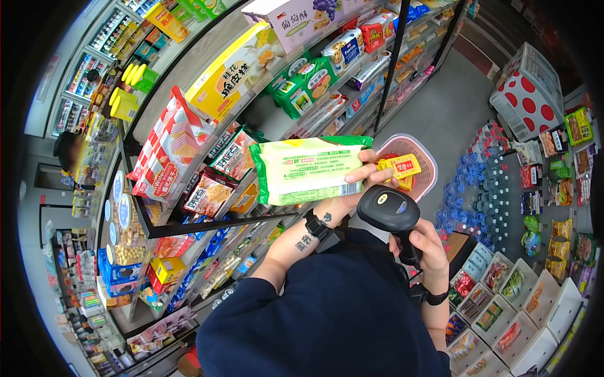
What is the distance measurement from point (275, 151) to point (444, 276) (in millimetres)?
383

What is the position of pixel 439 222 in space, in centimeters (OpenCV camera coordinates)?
(104.5, 21.2, 134.0)

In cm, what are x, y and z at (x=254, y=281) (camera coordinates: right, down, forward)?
(-11.2, 16.4, 33.9)

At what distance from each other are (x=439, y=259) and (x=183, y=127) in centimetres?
53.8

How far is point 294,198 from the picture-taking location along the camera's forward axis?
0.303 m

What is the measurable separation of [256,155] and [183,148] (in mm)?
198

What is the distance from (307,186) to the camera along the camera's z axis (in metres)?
0.301

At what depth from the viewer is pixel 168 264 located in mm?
539

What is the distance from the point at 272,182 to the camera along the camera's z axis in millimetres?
294

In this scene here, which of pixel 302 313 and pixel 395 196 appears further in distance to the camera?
pixel 395 196

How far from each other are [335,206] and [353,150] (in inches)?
5.88

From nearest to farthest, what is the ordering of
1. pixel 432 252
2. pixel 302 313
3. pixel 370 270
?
pixel 302 313 → pixel 432 252 → pixel 370 270

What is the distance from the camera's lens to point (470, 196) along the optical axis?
1365 millimetres

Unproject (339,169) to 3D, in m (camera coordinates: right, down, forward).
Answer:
(0.042, -0.044, 0.300)

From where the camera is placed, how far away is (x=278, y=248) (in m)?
0.448

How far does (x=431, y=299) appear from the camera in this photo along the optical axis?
1.064 feet

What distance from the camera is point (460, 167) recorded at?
51.33 inches

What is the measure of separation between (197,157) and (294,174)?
263 millimetres

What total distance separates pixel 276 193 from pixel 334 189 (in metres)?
0.094

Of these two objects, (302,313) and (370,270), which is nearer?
(302,313)

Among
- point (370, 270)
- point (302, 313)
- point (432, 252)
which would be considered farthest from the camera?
point (370, 270)

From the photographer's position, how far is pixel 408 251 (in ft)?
1.003

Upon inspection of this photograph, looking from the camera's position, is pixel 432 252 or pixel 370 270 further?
pixel 370 270
